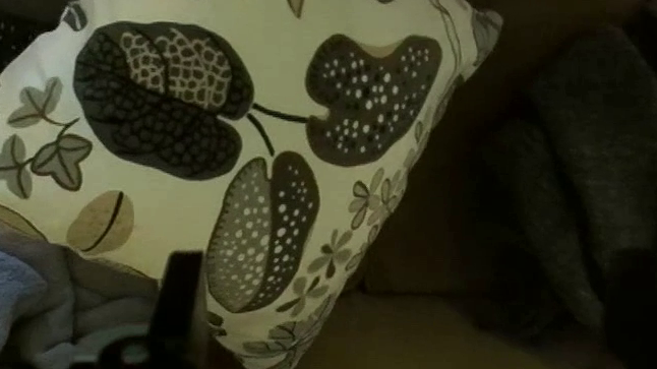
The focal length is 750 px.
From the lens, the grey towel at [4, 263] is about 66.8 centimeters away.
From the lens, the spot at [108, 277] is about 76.0 centimeters away.
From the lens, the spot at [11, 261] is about 67.5 centimeters away.
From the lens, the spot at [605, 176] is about 76.5 centimeters away.
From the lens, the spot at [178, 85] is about 51.1 centimeters away.
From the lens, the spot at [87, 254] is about 54.8 centimeters away.
